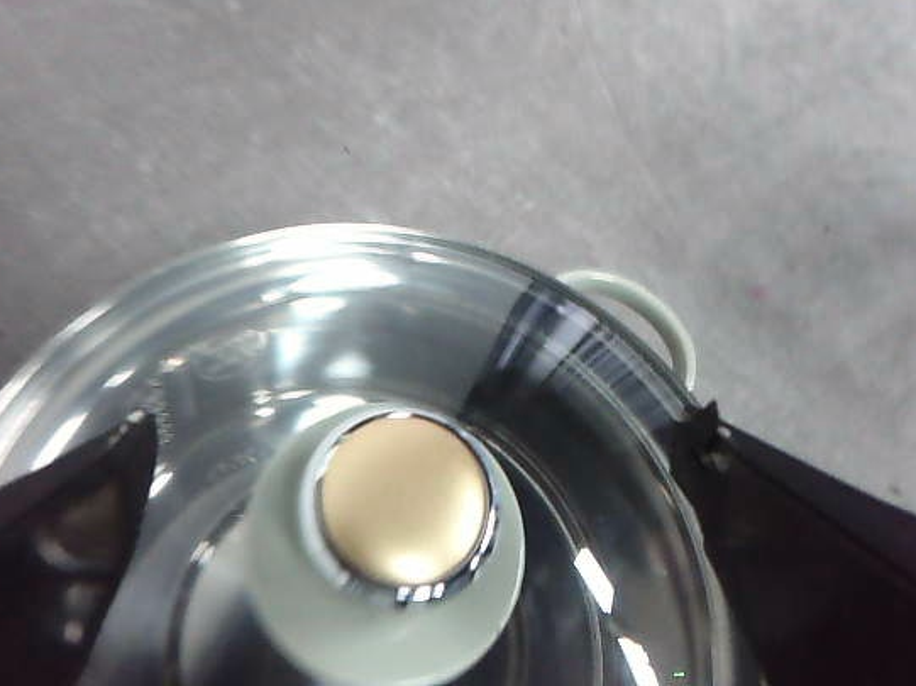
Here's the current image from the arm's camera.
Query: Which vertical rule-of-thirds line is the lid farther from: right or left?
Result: right
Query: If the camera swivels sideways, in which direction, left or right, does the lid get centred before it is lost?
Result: left
